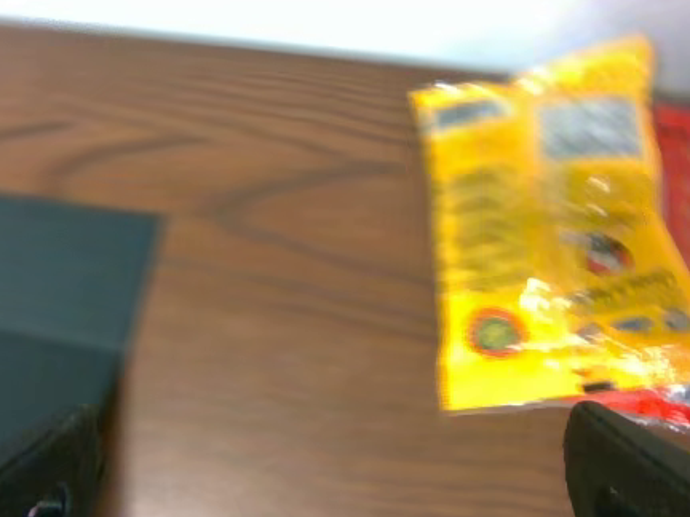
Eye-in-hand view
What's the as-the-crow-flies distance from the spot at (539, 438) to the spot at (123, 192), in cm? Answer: 25.7
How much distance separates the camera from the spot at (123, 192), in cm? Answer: 29.5
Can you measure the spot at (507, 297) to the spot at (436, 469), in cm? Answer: 9.0
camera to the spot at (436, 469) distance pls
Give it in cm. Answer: 25.0
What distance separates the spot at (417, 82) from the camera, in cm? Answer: 30.1
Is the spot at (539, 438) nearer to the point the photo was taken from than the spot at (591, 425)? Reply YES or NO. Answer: NO
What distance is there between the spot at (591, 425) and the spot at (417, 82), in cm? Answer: 25.0
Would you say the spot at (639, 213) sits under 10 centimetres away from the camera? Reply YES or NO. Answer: NO
